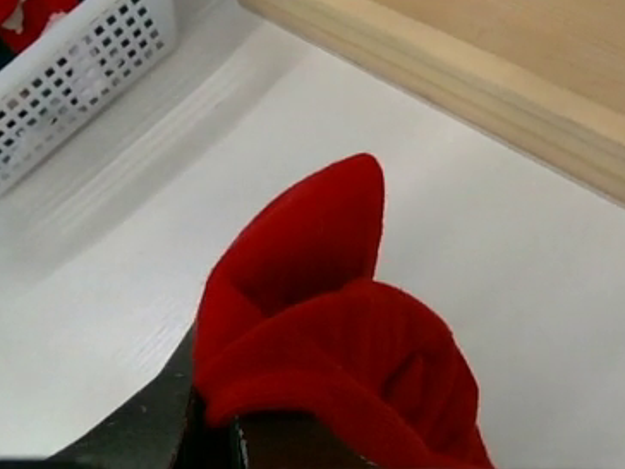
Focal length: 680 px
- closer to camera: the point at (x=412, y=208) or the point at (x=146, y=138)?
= point at (x=412, y=208)
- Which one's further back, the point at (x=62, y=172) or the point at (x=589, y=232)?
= point at (x=62, y=172)
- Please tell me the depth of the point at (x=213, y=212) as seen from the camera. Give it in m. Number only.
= 0.427
